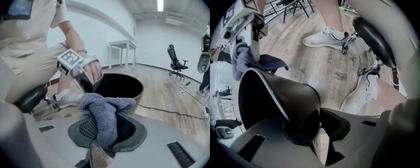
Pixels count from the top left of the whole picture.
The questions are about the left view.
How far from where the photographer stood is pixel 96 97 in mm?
91

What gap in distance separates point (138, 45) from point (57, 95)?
426.6cm

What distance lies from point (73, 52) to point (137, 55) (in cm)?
399.5

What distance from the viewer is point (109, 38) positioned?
1.42 meters

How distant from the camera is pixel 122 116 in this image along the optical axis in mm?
75

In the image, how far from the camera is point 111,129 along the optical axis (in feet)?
0.25

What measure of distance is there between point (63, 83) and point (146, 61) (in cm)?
401.4

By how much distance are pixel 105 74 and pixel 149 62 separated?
12.626 feet

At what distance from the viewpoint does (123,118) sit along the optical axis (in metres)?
0.07

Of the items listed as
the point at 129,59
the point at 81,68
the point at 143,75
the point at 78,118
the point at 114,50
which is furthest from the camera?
the point at 129,59

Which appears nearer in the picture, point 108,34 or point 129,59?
point 108,34

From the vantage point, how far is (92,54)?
4.141ft

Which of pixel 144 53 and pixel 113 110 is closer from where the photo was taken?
pixel 113 110

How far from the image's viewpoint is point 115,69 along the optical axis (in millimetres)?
1676

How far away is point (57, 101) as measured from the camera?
1.109 ft

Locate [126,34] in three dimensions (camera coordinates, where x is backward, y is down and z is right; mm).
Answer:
(-1903, -2271, 933)

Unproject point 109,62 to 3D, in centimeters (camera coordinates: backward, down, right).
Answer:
(-170.8, -68.0, 13.2)
